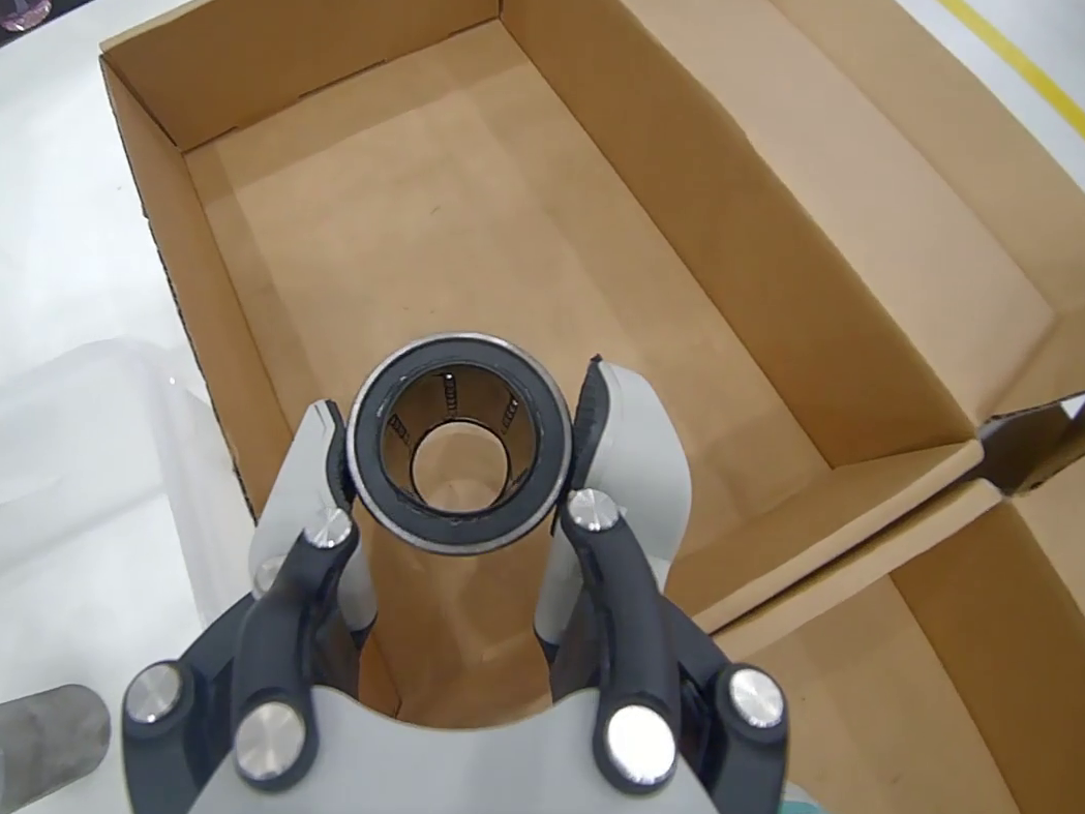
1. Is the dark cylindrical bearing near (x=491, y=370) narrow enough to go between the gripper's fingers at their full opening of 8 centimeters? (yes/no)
Yes
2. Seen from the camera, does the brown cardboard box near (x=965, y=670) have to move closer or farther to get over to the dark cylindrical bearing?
Closer
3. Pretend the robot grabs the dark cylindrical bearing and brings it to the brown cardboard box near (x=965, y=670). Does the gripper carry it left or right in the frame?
Right
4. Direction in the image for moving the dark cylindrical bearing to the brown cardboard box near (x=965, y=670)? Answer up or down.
Down
